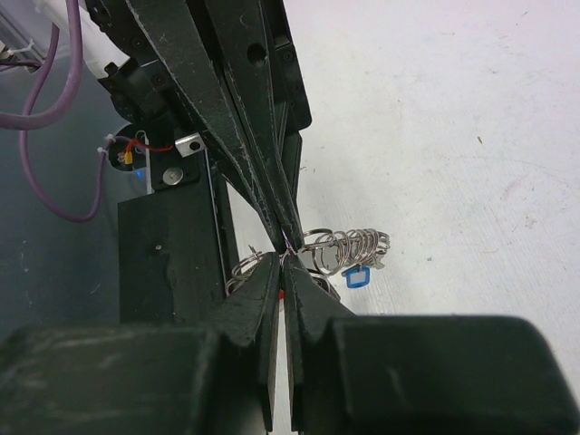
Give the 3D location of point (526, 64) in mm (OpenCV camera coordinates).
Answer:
(348, -222, 516)

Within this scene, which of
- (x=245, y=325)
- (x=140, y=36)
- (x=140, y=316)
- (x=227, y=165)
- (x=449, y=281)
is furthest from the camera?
(x=140, y=316)

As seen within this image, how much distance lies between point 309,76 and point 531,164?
33.7 centimetres

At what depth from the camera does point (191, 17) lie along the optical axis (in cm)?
13.8

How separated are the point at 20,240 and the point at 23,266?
0.144 ft

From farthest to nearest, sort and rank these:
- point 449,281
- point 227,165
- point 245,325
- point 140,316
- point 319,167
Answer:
point 319,167
point 140,316
point 449,281
point 227,165
point 245,325

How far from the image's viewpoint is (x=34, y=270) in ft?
1.58

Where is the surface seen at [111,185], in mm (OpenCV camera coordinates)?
(-262, -46, 527)

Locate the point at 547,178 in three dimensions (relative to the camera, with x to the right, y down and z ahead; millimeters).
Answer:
(322, -46, 437)

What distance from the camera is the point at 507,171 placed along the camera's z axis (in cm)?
44.9

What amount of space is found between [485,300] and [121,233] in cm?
46.1

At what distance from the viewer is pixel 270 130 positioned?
15.0cm

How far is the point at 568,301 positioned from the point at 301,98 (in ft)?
1.24

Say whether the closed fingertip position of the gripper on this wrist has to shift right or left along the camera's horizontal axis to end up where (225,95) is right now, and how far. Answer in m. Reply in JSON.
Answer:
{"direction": "left", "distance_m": 0.023}

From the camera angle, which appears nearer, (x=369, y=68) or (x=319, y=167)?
(x=319, y=167)

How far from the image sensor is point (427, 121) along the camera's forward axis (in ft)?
1.63

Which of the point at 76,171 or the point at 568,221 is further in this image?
the point at 76,171

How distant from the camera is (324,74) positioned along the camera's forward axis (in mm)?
562

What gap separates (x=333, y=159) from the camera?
49.3 centimetres

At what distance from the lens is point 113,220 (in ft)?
1.64

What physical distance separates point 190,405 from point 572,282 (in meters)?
0.48

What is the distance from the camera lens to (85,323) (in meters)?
0.44

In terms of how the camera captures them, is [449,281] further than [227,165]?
Yes

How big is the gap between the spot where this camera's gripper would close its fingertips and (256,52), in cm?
8.8

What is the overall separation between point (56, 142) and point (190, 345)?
0.67 m

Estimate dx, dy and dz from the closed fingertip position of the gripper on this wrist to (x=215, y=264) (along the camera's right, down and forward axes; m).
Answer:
(-0.089, 0.042, 0.302)

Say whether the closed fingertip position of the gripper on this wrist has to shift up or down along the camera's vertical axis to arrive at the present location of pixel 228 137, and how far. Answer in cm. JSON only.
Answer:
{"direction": "up", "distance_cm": 5.2}
